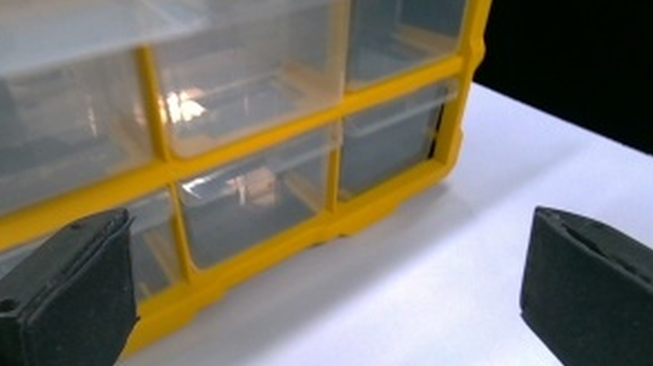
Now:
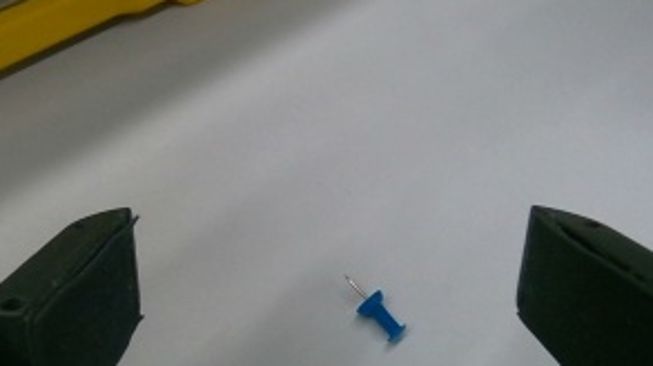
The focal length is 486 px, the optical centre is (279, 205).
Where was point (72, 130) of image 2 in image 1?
[298, 311]
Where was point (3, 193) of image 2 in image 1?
[268, 346]
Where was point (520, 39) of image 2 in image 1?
hidden
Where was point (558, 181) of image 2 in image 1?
hidden
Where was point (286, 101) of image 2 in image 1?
[416, 299]
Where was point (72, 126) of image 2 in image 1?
[297, 308]
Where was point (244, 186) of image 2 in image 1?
[402, 349]
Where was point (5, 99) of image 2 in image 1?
[255, 290]
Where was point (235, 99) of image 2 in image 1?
[386, 297]
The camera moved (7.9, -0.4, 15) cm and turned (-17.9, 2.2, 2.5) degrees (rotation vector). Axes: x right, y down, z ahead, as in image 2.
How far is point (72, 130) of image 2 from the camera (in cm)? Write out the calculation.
Match in image 1: (298, 311)
Lens distortion: small
With the camera's turn undone = (298, 311) rotated by (17.9, -2.2, -2.5) degrees = (280, 157)
Shift in x = 280 - 72 = 208 px
Pixels from centre = 280 - 279 = 1 px
Depth = (focal length * move right - pixels from centre * move ahead) / shift = (486 * 7.9 - 1 * 15) / 208 = (3839.4 - 15) / 208 = 3824.4 / 208 = 18.4 cm
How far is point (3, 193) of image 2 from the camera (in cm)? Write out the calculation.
Match in image 1: (268, 346)
Lens distortion: small
With the camera's turn undone = (268, 346) rotated by (17.9, -2.2, -2.5) degrees = (253, 191)
Shift in x = 253 - 3 = 250 px
Pixels from centre = 253 - 279 = -26 px
Depth = (focal length * move right - pixels from centre * move ahead) / shift = (486 * 7.9 - (-26) * 15) / 250 = (3839.4 - (-390)) / 250 = 4229.4 / 250 = 16.9 cm
